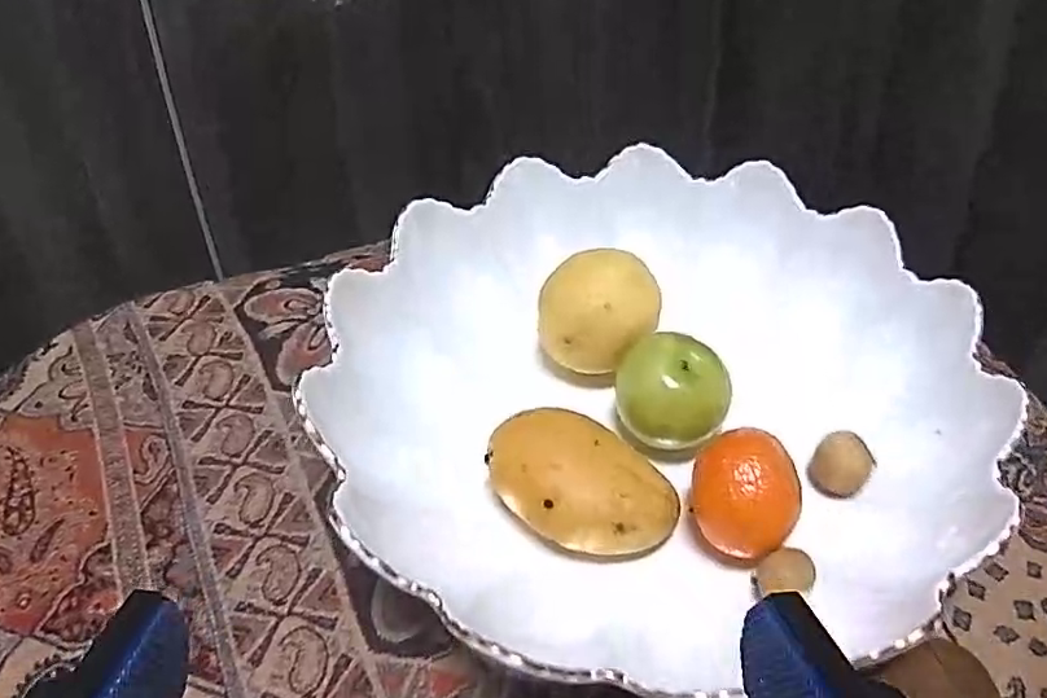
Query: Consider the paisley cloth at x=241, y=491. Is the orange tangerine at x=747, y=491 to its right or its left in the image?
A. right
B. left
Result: A
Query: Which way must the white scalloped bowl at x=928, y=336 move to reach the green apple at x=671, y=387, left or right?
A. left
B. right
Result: A
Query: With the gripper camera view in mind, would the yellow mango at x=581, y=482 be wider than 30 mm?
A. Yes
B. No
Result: A
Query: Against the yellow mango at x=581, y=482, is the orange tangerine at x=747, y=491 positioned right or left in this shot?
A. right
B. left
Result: A
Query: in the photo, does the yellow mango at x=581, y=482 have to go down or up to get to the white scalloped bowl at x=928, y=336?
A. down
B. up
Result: B
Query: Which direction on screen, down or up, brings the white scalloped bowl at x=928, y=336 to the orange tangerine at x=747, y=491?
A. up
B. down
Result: B
